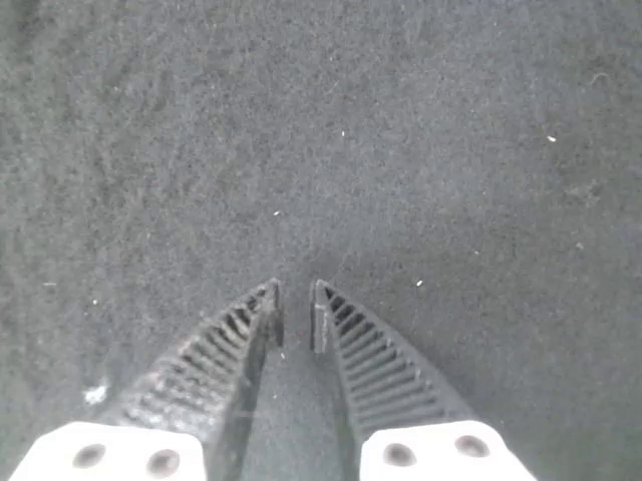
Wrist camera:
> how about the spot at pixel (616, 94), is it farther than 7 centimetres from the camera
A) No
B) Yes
B
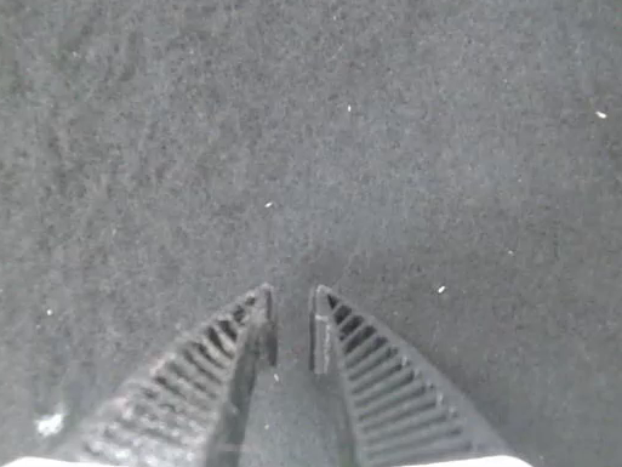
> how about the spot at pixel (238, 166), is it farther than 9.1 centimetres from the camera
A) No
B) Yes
B
